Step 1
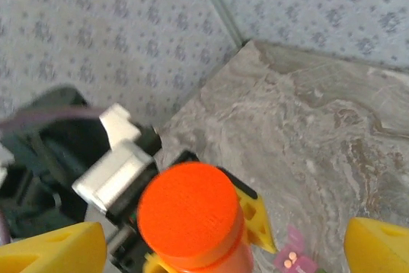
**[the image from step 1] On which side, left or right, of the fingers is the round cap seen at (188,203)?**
left

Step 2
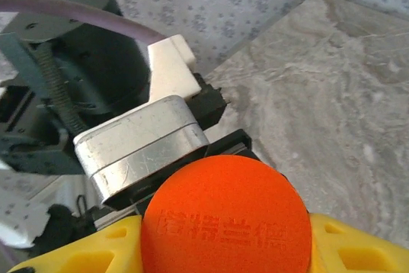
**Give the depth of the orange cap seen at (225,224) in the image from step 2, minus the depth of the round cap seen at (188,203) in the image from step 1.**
-67 mm

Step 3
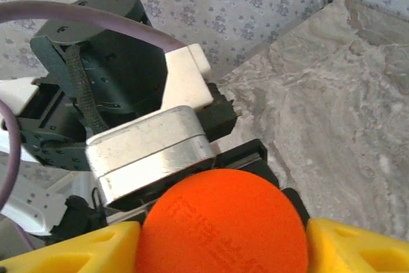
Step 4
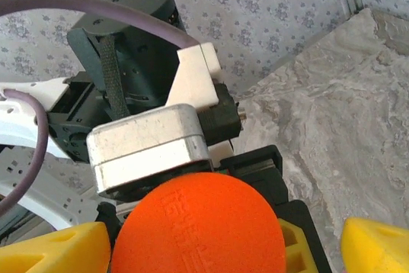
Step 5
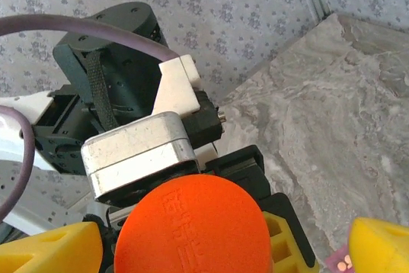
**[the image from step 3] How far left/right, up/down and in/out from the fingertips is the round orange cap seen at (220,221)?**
left: 1 mm, then up: 10 mm, then back: 5 mm

